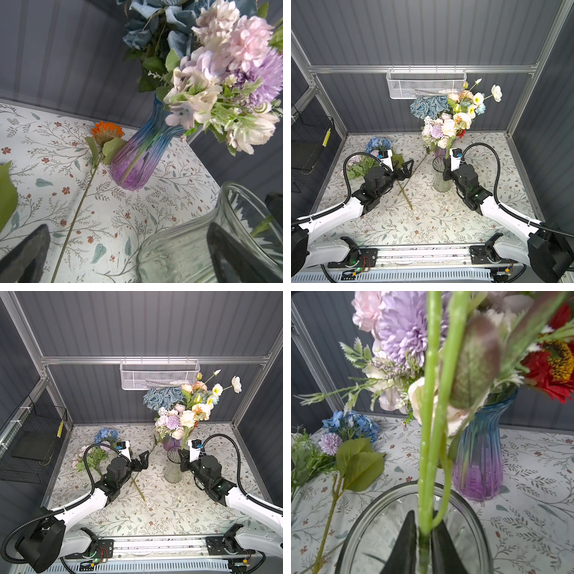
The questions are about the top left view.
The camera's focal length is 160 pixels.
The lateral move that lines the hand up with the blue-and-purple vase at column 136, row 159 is 24 millimeters right.
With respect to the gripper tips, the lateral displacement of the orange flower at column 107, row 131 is 49 millimeters left.
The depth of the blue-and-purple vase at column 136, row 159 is 361 millimeters.
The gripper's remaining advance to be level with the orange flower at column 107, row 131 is 333 millimeters.
